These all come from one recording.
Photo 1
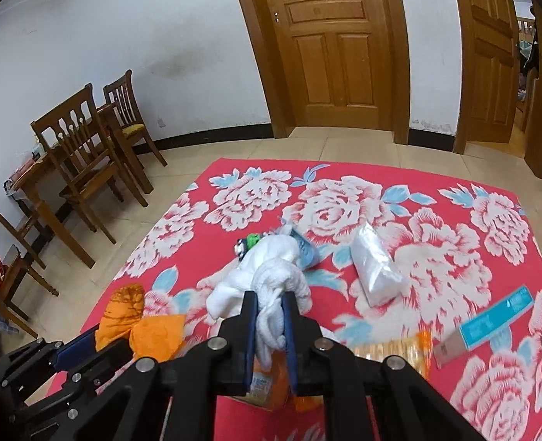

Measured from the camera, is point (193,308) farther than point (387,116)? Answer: No
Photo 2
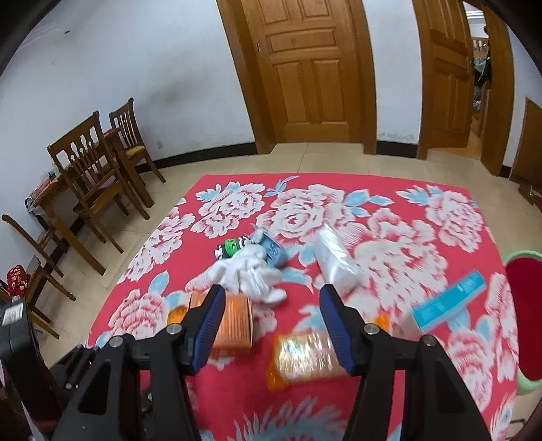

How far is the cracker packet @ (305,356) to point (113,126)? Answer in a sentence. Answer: That's roughly 232.3 cm.
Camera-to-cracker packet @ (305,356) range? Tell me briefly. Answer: 13.0 cm or so.
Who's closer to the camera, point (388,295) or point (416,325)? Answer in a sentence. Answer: Pretty sure it's point (416,325).
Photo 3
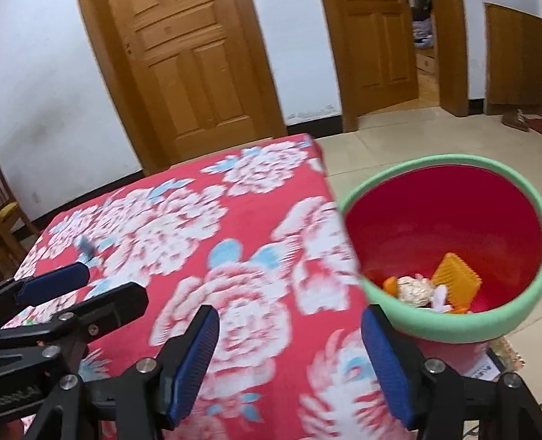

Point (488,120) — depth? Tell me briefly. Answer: Roughly 150.9 cm.
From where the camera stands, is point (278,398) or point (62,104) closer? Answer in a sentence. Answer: Point (278,398) sits closer.
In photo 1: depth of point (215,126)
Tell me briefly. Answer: Estimated at 183.7 cm.
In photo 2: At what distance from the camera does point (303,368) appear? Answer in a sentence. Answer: Point (303,368) sits about 12.4 cm away.
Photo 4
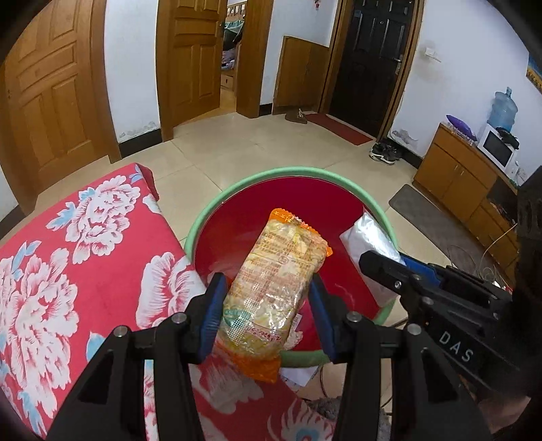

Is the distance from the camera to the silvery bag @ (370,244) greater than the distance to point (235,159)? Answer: No
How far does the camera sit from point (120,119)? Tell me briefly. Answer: Estimated at 101.2 cm.
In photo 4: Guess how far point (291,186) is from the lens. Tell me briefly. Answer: 29.4 cm, roughly.
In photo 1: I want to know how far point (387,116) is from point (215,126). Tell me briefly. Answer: 135.1 cm or so.
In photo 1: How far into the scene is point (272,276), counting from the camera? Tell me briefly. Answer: Depth: 11.7 cm.
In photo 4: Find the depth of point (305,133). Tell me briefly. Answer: About 172.9 cm from the camera.
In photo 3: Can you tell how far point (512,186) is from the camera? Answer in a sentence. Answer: The depth is 23.7 cm.
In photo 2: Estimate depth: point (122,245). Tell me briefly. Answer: Around 125.1 cm.
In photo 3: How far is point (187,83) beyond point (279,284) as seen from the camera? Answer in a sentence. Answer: The gap is 143.7 cm.
